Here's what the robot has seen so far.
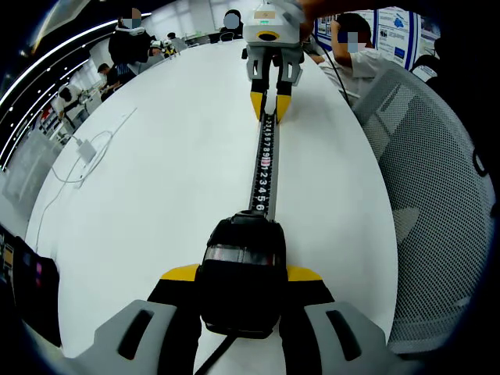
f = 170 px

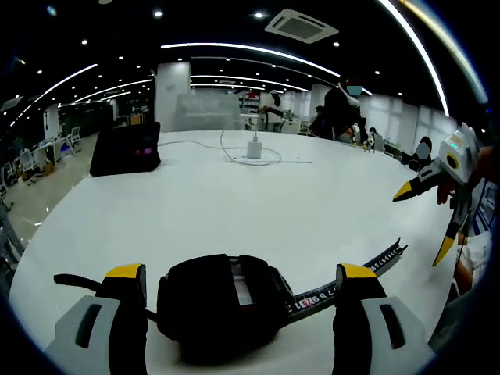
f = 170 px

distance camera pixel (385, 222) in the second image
25.6 cm
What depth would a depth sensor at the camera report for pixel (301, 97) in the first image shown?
30.3 cm
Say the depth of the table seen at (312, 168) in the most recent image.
50.3 cm
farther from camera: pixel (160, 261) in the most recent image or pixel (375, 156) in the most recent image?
pixel (375, 156) in the most recent image
